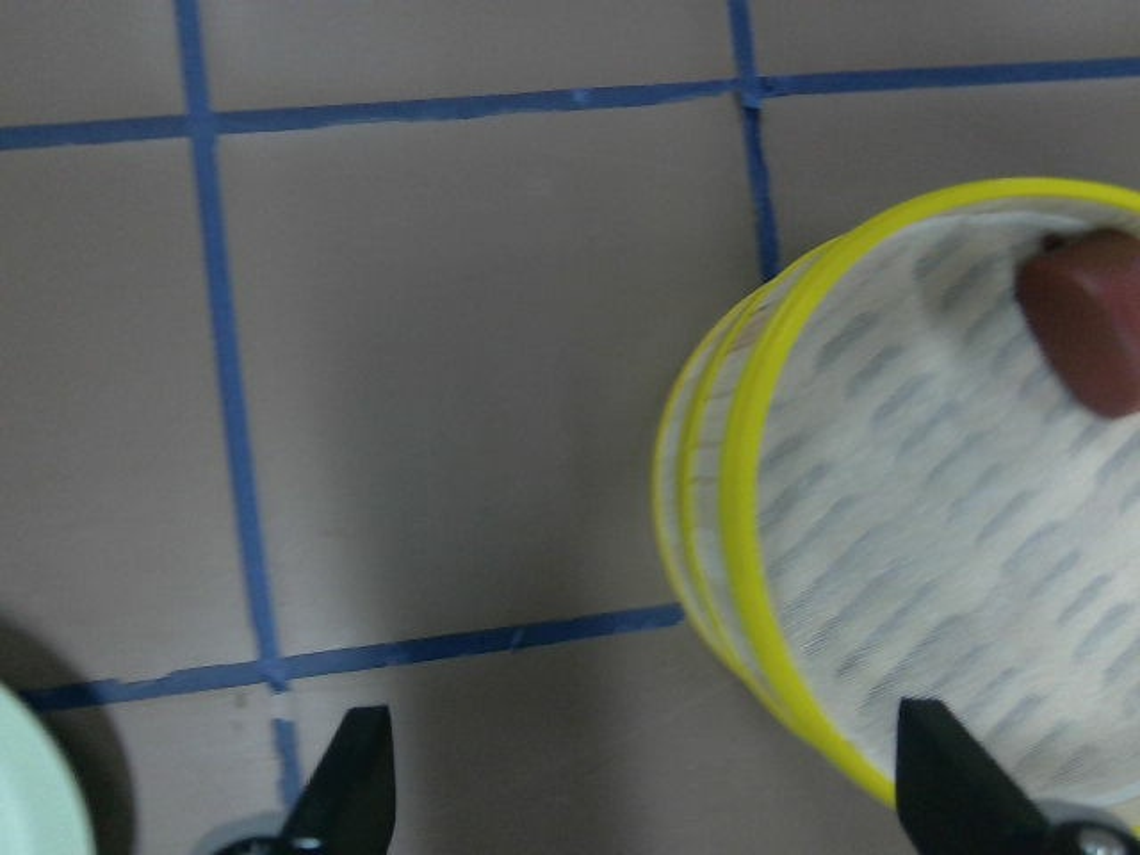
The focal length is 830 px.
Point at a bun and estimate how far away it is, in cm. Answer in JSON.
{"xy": [1091, 323], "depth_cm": 33.1}
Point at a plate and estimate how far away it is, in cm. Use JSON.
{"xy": [34, 784], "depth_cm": 35.2}
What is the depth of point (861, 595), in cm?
35.9
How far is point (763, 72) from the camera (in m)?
0.391
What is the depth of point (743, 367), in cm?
29.2
